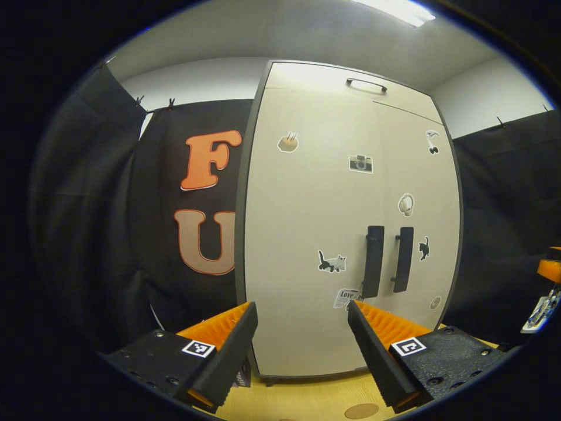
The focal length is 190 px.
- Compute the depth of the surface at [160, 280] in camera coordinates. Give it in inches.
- 28 inches
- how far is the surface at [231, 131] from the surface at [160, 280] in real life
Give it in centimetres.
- 90 centimetres
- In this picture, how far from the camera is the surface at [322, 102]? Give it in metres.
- 0.38 metres
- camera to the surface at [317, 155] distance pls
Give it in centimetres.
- 35 centimetres
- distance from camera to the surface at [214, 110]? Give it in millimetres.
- 865 millimetres
